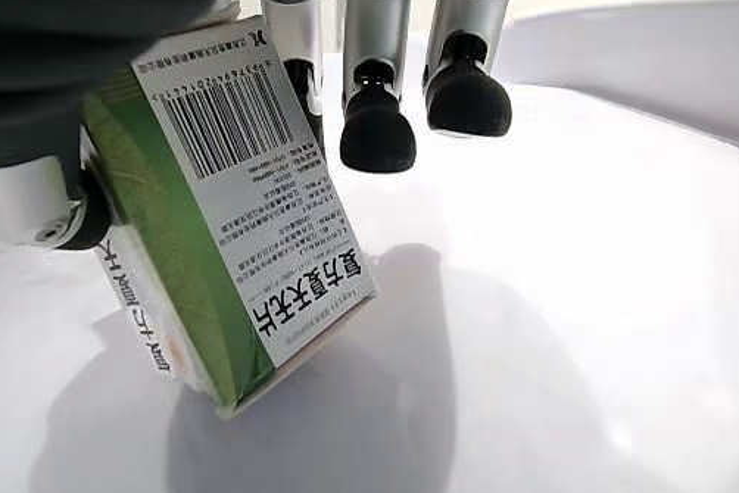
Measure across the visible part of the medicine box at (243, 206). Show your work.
Real size ≈ 5.0 cm
Edges: (107, 267), (328, 169)
Size in the image = √((328 − 107)² + (267 − 169)²) = 242 px
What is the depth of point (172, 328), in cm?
8.3
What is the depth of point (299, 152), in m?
0.092
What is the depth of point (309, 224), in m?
0.090
